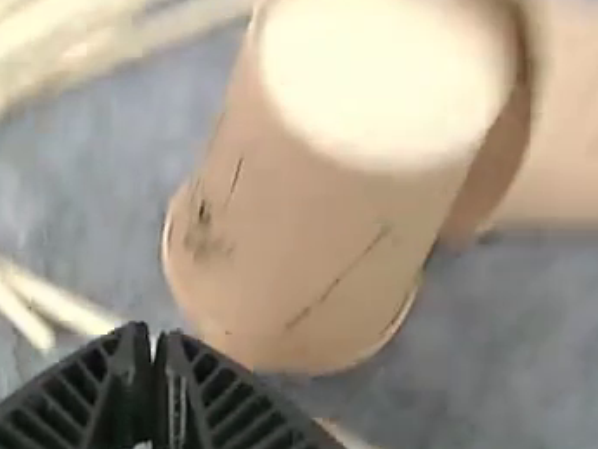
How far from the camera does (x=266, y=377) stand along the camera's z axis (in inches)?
8.53

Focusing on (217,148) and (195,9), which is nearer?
(217,148)

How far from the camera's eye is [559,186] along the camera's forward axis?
215mm

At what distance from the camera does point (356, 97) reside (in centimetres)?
15.4

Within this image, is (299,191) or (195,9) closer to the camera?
(299,191)

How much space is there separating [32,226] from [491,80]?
131mm

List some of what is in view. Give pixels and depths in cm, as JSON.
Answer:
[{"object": "tilted cup", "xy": [337, 172], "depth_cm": 14.9}]

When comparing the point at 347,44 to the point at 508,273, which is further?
the point at 508,273

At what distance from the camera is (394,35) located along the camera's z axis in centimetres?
16.3

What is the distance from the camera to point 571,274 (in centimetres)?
24.8

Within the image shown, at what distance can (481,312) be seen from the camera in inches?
9.30

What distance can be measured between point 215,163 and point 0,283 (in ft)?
0.25

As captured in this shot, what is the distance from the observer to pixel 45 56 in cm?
23.8

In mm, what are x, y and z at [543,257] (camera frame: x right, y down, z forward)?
(72, 10, 249)

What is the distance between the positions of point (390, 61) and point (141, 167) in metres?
0.10

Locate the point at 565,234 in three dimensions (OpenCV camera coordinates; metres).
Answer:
(0.080, 0.003, 0.254)

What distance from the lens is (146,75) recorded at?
0.823 feet
